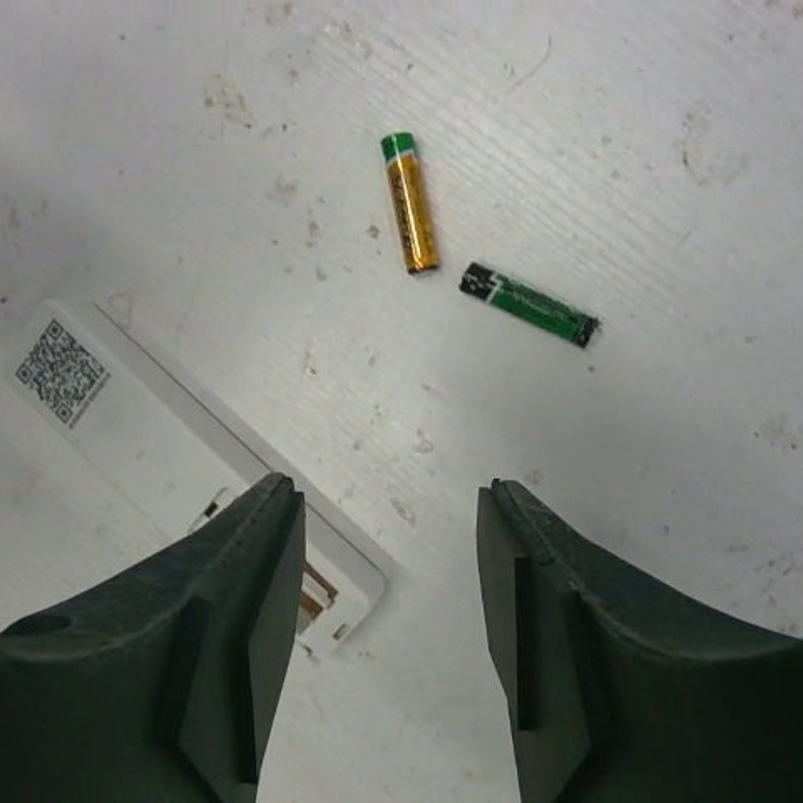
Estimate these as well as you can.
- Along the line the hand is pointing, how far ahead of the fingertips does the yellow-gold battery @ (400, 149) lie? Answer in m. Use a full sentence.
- Counting only the direction the gripper points, the yellow-gold battery @ (400, 149) is ahead of the jaw tips by 0.118 metres.
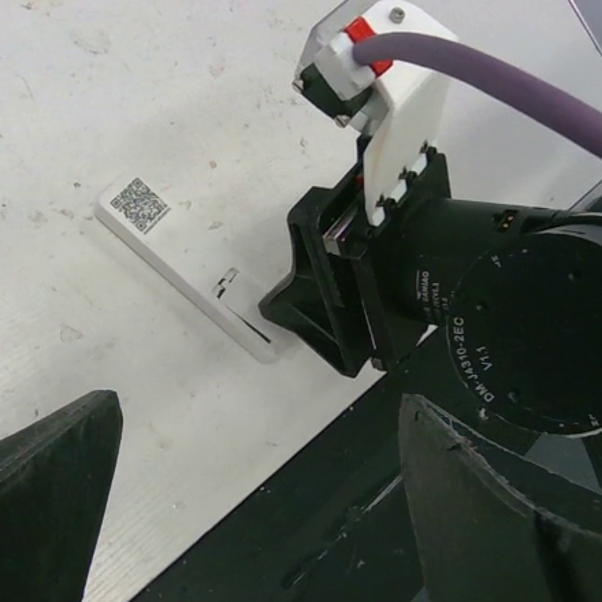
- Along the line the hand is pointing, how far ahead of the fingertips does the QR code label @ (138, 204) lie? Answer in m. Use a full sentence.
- Counting only the direction the gripper points, the QR code label @ (138, 204) is ahead of the jaw tips by 0.209 metres.
